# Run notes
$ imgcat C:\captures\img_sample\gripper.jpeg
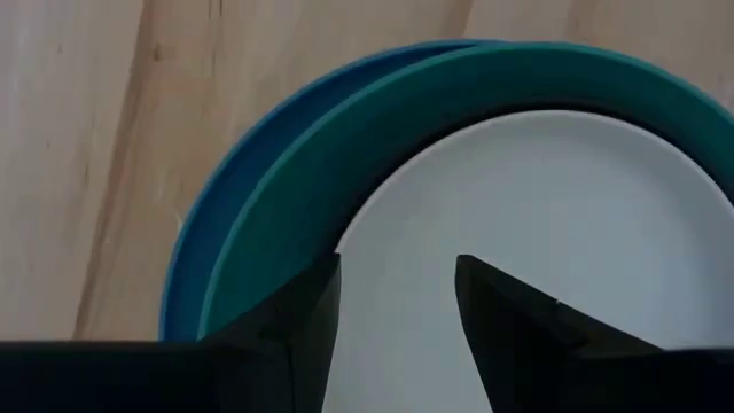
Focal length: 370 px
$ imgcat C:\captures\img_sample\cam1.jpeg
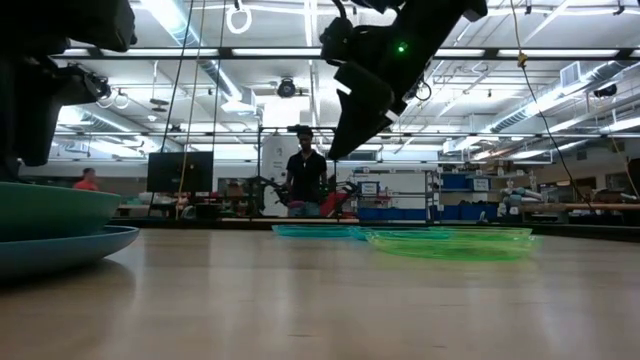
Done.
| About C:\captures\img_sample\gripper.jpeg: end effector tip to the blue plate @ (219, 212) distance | 8.7 centimeters. |
